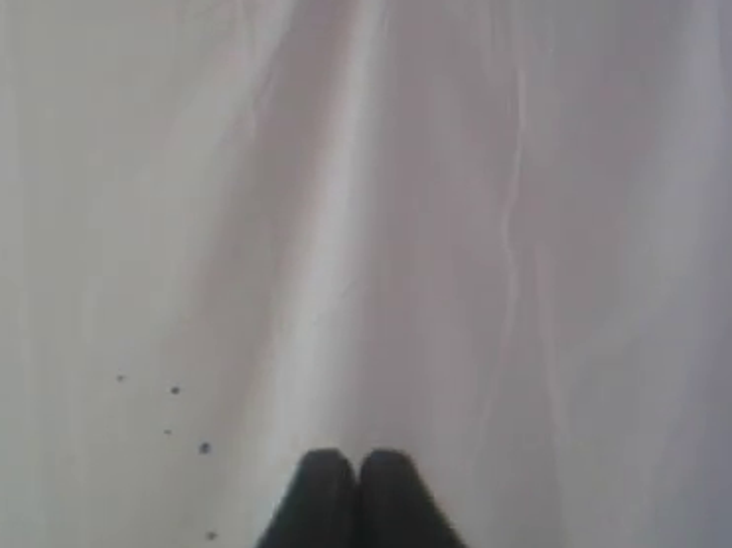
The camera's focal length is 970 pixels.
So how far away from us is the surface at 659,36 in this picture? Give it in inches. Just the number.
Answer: 32.8
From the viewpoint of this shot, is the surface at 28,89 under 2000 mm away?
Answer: yep
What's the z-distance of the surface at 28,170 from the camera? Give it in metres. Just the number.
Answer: 1.000
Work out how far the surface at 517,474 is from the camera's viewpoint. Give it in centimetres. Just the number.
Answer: 83.3
